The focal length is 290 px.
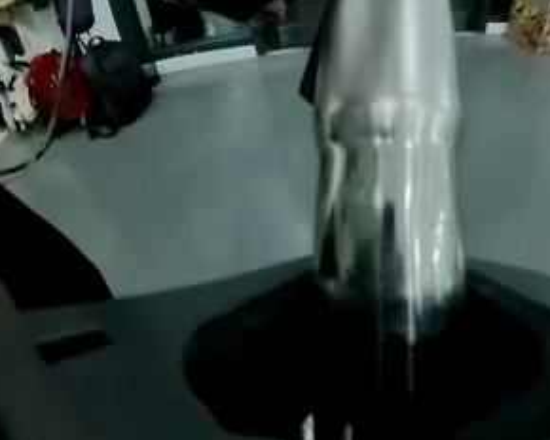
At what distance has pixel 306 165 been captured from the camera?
1098mm

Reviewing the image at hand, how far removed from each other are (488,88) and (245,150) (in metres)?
1.249

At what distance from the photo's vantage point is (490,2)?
1292 mm

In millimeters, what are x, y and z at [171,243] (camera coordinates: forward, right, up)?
(1067, -350, -88)

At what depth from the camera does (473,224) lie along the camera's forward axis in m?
0.740

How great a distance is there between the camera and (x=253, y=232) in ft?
3.282

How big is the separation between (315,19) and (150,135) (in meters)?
1.255

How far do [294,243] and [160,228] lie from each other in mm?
509

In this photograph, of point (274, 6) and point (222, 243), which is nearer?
point (274, 6)

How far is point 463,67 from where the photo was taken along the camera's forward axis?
4.028ft

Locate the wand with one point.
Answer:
(389,146)

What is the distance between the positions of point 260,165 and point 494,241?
2.874ft

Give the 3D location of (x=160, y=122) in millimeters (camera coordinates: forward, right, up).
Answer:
(1574, -646, 483)

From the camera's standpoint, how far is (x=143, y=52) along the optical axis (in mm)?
1926

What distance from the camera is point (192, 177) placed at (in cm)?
124.0

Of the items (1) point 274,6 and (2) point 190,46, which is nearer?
(1) point 274,6

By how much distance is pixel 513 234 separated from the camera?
26.54 inches
